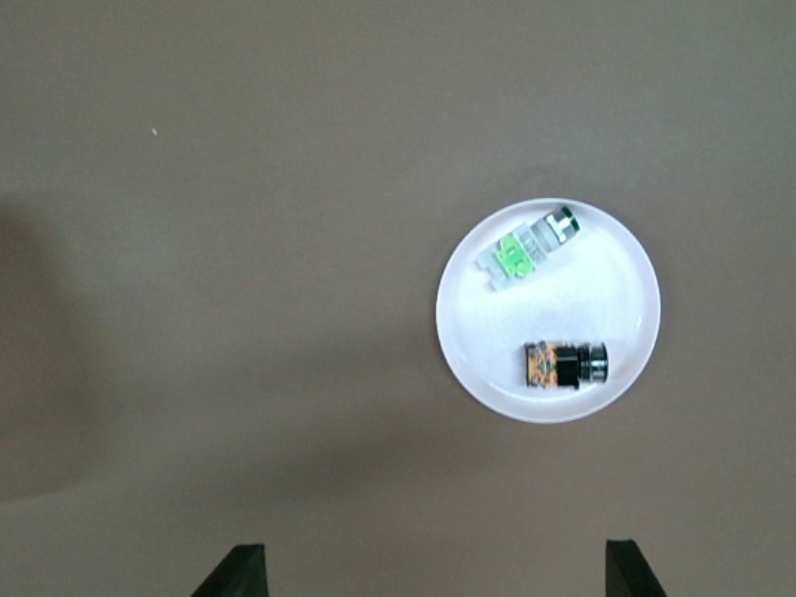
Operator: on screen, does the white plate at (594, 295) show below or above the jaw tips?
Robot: Above.
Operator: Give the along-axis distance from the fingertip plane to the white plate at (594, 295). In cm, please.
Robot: Approx. 32.9 cm.
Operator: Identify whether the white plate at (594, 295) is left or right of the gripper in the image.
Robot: Right.
